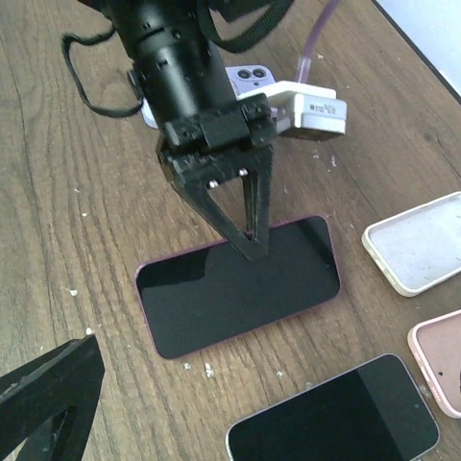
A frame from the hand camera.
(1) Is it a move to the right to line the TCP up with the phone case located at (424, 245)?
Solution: yes
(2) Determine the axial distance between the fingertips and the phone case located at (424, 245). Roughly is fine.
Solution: 26 cm in the pointing direction.
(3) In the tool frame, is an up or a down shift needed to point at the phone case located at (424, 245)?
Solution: It's down in the gripper's frame.
